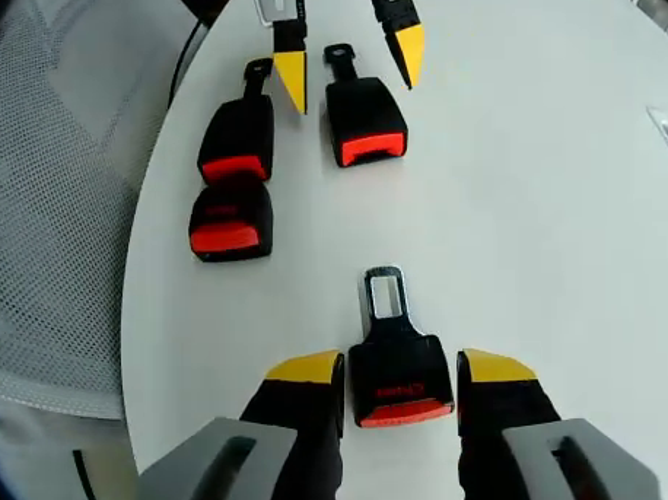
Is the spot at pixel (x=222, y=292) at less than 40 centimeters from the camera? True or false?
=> True.
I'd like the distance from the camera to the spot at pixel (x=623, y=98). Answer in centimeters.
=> 23.1
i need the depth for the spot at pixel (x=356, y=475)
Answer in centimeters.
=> 13.9
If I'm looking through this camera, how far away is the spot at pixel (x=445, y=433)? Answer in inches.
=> 5.6
